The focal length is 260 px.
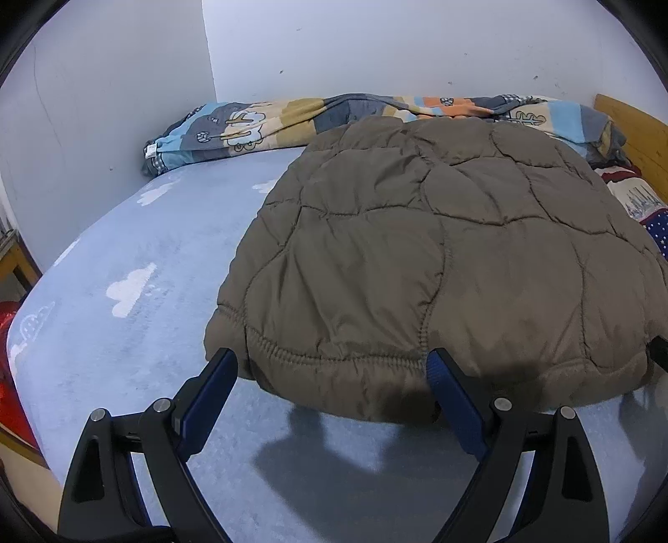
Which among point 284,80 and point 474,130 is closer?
point 474,130

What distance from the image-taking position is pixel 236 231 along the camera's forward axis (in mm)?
321

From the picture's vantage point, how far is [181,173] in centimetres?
62.3

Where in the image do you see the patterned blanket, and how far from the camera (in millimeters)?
(250, 125), 625 millimeters

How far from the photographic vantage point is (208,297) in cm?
23.5

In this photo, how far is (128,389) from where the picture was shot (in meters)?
0.158

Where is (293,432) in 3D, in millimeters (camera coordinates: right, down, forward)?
(-24, 97, 140)

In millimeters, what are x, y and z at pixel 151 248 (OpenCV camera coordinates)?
(-280, -47, 325)

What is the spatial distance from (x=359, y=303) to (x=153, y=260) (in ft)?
1.057

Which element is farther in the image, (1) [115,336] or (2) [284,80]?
(2) [284,80]

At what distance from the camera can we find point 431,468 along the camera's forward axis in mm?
114

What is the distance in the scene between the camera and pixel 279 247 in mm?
149

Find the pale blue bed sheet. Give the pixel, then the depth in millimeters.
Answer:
[125,334], 205 millimeters

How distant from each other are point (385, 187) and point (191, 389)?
164mm

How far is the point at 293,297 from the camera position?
127 mm

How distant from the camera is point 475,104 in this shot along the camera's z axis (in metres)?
0.565

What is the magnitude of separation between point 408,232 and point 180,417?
14.1 cm

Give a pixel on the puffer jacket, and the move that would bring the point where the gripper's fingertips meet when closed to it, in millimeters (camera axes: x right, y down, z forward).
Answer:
(439, 259), offset (57, -45, -2)

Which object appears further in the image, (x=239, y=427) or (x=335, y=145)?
(x=335, y=145)
